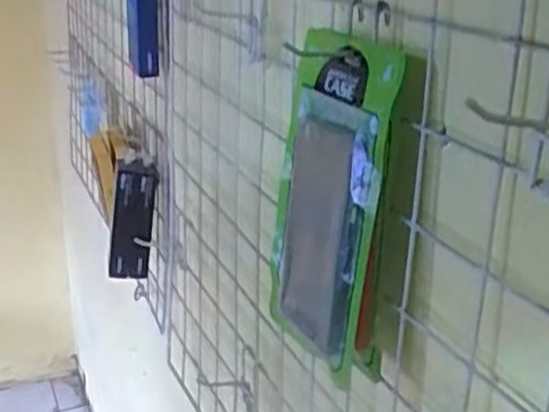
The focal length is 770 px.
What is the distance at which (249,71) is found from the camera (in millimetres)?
695

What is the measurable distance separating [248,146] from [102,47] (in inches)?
24.59

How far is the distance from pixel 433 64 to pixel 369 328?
171 millimetres

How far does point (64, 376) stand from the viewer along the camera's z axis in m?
2.334

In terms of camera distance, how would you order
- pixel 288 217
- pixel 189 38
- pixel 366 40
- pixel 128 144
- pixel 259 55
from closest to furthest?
pixel 366 40 < pixel 288 217 < pixel 259 55 < pixel 189 38 < pixel 128 144

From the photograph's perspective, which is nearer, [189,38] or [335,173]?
[335,173]

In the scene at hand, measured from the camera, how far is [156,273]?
113.6 cm

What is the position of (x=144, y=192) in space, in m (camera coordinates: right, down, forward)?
(-0.176, -0.018, 1.044)

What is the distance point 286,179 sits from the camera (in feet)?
1.793

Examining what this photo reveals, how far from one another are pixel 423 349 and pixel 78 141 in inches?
49.43

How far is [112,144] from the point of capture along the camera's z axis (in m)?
1.180

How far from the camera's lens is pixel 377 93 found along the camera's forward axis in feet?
1.436

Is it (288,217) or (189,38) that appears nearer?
(288,217)

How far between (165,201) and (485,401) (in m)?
0.684

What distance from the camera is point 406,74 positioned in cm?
42.3

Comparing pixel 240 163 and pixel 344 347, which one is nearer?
pixel 344 347

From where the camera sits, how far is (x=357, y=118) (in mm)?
452

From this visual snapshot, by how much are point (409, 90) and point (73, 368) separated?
2108 millimetres

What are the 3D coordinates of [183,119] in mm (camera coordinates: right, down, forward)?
(-106, -101, 898)

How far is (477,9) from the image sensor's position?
39.6 centimetres

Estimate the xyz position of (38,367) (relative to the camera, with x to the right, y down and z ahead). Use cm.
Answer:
(-70.5, 48.2, 230.6)

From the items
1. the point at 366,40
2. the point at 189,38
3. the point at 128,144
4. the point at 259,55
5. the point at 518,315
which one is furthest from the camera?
the point at 128,144

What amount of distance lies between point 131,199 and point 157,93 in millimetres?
151
